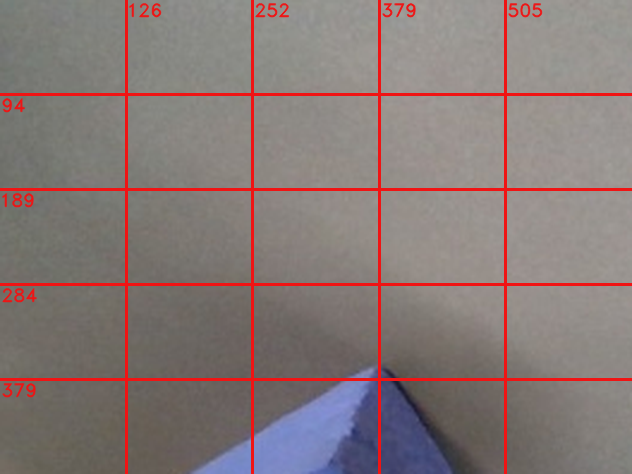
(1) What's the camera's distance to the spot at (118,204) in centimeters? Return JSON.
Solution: {"result_cm": 20.5}
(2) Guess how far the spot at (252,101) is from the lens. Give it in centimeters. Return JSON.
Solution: {"result_cm": 19.6}
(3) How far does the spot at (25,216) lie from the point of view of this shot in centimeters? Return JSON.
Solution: {"result_cm": 21.0}
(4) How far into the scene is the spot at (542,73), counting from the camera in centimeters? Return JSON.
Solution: {"result_cm": 18.4}
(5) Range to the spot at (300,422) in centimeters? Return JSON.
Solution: {"result_cm": 18.6}
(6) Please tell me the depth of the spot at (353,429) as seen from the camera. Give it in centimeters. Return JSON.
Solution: {"result_cm": 15.8}
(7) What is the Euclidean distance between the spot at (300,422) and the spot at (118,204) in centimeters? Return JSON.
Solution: {"result_cm": 6.2}
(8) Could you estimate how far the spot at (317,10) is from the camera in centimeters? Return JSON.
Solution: {"result_cm": 19.1}
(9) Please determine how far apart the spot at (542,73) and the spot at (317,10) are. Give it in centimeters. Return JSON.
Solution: {"result_cm": 4.7}
